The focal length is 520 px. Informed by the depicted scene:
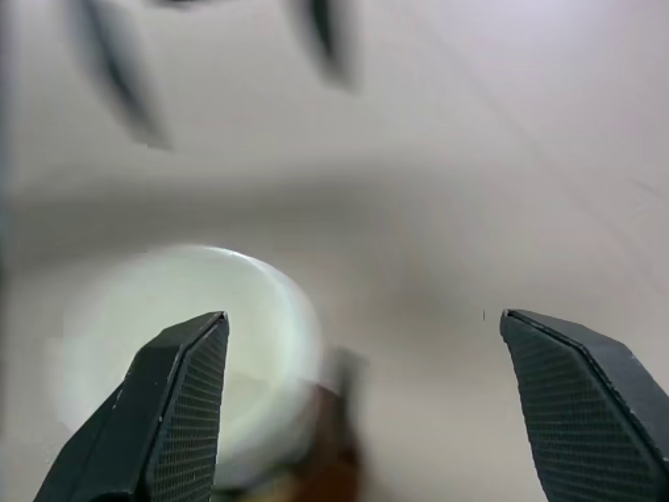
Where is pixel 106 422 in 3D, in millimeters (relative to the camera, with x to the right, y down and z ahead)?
(-29, 22, 65)

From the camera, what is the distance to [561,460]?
79 mm

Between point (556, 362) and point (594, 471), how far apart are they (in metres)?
0.017

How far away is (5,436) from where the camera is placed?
0.260 metres

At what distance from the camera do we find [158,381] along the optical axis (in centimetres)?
7.0

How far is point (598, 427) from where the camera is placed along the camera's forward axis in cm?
7.0

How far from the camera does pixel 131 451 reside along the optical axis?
6.0 cm

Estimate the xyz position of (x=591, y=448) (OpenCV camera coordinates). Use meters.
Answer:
(0.035, 0.027, 0.072)

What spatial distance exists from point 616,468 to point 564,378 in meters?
0.016

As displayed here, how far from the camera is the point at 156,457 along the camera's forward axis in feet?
0.199

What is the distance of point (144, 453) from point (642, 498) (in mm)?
59

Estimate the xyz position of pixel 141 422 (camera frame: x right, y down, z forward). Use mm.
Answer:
(-24, 22, 64)

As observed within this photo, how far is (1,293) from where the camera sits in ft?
1.036

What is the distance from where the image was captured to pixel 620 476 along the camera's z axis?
6.6 centimetres

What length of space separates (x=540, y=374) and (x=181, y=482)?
60 millimetres

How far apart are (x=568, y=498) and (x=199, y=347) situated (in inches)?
2.38

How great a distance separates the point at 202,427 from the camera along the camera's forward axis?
0.259 ft
